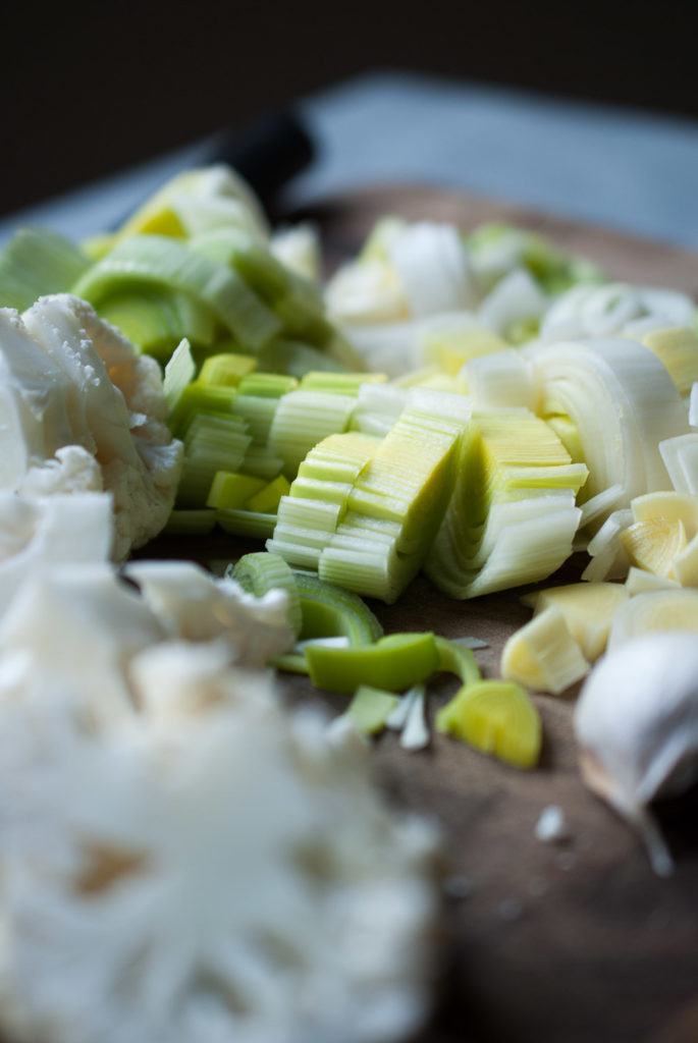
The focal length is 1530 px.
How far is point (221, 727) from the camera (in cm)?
19.1
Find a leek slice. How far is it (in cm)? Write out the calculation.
Location: (182, 278)
Edge pixels: (103, 258), (280, 322)
Apparent span = sqrt((280 - 103)**2 + (322 - 258)**2) = 188 px
Real span ~ 3.8 cm
Distance from the camera = focal length * real span / apparent span = 1530 * 3.8 / 188 = 30.9 cm
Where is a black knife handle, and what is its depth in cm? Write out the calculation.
Location: (265, 151)
Edge pixels: (209, 161), (312, 143)
Apparent span = sqrt((312 - 209)**2 + (161 - 143)**2) = 105 px
Real span ~ 3.3 cm
Distance from the camera = focal length * real span / apparent span = 1530 * 3.3 / 105 = 48.1 cm
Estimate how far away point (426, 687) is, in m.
0.25
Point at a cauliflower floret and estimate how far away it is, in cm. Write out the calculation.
Location: (215, 609)
Edge pixels: (125, 569), (292, 643)
Apparent span = sqrt((292 - 125)**2 + (643 - 569)**2) = 183 px
Real span ~ 2.7 cm
Distance from the camera = focal length * real span / apparent span = 1530 * 2.7 / 183 = 22.6 cm
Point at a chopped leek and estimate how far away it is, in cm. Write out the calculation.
Location: (375, 663)
Edge pixels: (310, 671), (437, 656)
Apparent span = sqrt((437 - 310)**2 + (671 - 656)**2) = 128 px
Real span ~ 2.1 cm
Distance from the camera = focal length * real span / apparent span = 1530 * 2.1 / 128 = 25.1 cm
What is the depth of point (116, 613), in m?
0.21
